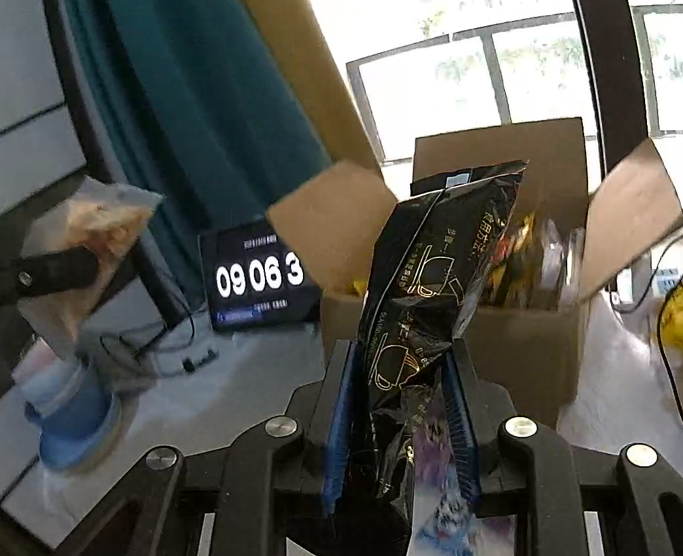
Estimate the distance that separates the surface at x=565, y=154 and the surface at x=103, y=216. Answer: 52.3 centimeters
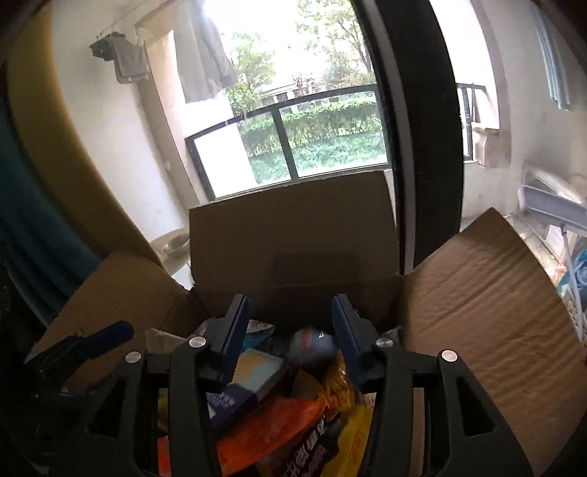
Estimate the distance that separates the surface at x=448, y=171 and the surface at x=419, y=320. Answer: 14.8 centimeters
